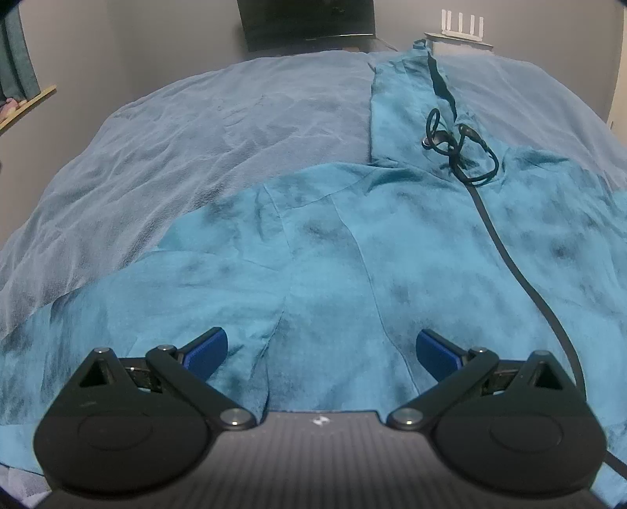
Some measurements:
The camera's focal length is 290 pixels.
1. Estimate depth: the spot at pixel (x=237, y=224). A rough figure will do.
Around 13 inches.
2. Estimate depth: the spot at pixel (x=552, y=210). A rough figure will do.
Around 11 inches.
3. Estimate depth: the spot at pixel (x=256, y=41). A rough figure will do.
Around 58 inches.
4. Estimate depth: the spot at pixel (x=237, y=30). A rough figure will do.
Around 59 inches.
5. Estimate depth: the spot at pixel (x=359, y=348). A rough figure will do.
Around 8 inches.
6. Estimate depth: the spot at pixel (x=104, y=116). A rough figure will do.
Around 58 inches.
